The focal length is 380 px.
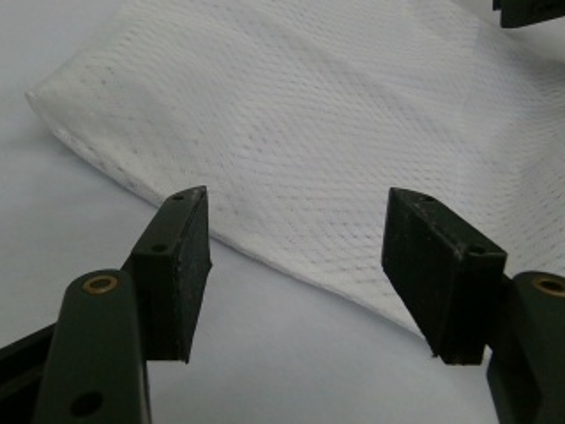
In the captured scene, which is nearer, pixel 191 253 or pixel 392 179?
pixel 191 253

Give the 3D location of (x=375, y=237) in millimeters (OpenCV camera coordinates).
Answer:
(45, 12, 189)

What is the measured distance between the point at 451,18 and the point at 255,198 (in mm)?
258

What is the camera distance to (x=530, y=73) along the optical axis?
0.315m

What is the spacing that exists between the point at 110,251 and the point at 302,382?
0.088 meters

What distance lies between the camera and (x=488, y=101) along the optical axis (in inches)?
11.39

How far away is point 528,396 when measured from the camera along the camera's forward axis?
6.5cm

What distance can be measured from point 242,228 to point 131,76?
8.8cm

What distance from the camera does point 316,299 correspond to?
0.163 m

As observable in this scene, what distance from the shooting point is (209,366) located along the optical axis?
0.446ft

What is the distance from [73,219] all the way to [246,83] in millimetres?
112

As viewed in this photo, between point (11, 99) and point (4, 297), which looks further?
point (11, 99)

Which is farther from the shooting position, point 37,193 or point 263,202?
point 263,202

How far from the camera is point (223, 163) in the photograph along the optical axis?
0.174 m

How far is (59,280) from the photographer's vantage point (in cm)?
12.6

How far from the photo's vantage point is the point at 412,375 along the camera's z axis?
0.166m

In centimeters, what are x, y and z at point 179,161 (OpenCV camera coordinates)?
(-4.5, -2.2, 16.5)
